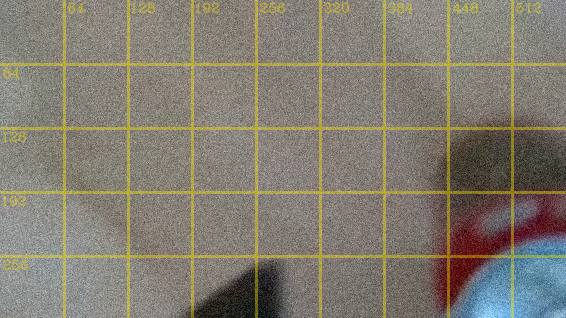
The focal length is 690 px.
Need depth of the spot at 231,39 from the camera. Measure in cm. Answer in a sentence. As far as I can tell, the spot at 231,39 is 29.7 cm from the camera.
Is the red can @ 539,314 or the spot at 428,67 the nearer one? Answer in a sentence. Between the red can @ 539,314 and the spot at 428,67, the one that comes first in depth is the red can @ 539,314.
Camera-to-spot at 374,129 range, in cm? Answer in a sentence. The spot at 374,129 is at a depth of 29.3 cm.
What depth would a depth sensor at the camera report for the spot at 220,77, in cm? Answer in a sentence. In this image, the depth of the spot at 220,77 is roughly 30.2 cm.
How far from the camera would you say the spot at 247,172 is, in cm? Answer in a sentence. The spot at 247,172 appears at a camera distance of 31.0 cm.
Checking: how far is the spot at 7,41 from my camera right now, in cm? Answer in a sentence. Seen from the camera, the spot at 7,41 lies at a depth of 32.0 cm.
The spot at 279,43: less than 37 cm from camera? Yep
